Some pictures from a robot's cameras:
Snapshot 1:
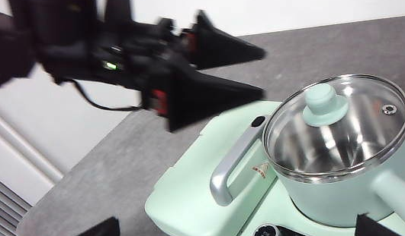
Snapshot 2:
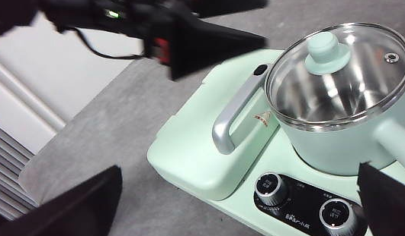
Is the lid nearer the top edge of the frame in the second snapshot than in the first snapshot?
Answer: Yes
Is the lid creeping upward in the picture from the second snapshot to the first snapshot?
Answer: No
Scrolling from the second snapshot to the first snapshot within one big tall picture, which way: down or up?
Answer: Up
